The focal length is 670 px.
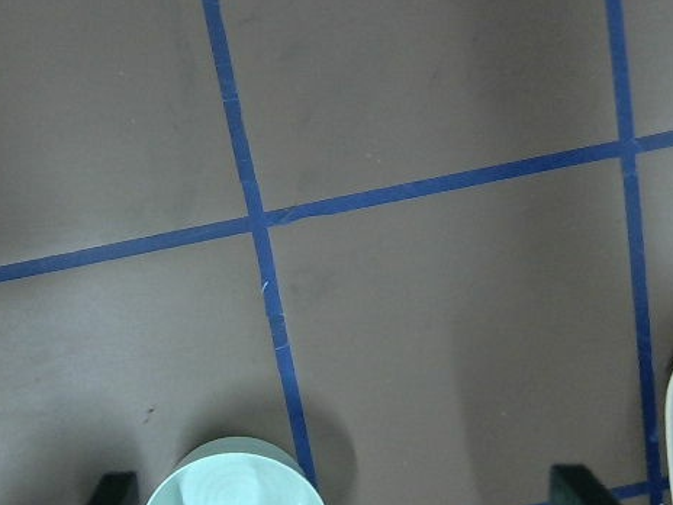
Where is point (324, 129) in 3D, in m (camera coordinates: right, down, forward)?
(-0.008, -0.075, 0.411)

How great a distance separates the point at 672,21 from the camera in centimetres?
42.0

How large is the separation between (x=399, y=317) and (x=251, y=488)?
6.01 inches

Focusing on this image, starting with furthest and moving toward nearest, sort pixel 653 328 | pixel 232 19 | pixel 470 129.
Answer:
pixel 653 328
pixel 470 129
pixel 232 19

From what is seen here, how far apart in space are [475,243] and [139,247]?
0.693ft

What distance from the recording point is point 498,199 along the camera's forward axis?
43.1 cm

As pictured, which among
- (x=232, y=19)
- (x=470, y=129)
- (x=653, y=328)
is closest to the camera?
(x=232, y=19)

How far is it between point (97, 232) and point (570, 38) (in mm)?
312

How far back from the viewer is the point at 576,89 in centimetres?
42.2

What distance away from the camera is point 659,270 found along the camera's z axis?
0.45 m

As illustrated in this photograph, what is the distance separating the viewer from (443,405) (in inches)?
17.97

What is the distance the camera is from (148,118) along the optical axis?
398 millimetres

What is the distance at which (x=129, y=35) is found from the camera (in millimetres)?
388

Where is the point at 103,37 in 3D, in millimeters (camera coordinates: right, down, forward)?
(-137, -127, 386)

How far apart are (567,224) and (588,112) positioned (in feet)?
0.23

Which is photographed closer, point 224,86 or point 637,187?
point 224,86

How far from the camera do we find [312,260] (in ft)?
1.40

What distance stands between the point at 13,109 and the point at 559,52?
33.0 cm

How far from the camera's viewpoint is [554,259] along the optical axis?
1.453 ft

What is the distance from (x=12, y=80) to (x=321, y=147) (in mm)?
188

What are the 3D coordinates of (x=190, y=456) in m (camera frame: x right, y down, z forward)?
(-0.093, 0.130, 0.426)

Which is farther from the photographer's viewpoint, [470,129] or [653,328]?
[653,328]

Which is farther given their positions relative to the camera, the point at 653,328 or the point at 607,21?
the point at 653,328
